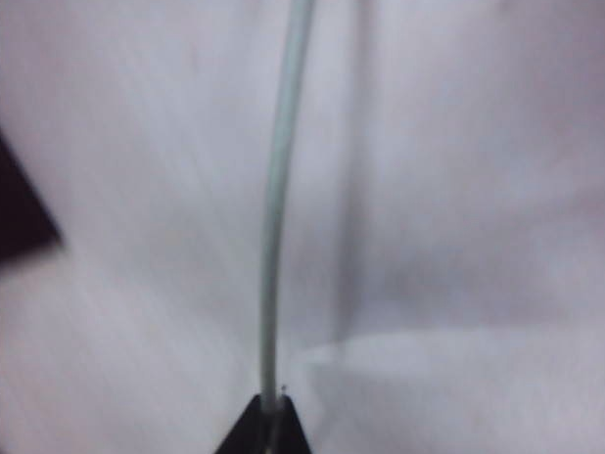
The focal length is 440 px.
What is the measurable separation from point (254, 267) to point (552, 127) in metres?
0.069

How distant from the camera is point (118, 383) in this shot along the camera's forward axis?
0.170 meters

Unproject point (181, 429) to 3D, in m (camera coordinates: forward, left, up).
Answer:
(0.160, 0.043, -0.072)

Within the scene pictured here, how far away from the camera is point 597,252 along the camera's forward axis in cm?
6.8

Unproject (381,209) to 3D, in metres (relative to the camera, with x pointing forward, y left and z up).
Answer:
(0.084, -0.015, 0.003)

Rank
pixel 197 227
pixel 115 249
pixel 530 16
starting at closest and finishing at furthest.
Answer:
1. pixel 530 16
2. pixel 197 227
3. pixel 115 249

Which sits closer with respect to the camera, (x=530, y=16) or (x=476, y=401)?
(x=530, y=16)

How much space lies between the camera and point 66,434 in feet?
0.736

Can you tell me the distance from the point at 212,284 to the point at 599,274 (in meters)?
0.086

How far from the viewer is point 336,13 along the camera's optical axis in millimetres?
74

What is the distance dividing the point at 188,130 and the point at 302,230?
1.34 inches

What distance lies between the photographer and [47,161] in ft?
0.436

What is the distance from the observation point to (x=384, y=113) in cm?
7.6

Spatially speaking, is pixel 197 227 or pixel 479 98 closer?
pixel 479 98

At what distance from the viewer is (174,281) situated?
4.95 inches

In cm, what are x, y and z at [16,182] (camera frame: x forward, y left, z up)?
(13.9, 8.7, 1.4)

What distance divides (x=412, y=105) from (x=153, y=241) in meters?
0.081

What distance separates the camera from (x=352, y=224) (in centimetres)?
8.8

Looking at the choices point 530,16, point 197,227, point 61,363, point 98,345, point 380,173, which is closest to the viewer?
point 530,16

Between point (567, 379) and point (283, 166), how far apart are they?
0.217ft

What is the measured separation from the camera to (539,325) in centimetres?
7.7

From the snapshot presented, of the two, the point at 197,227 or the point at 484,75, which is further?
the point at 197,227

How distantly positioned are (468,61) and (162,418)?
0.156 meters
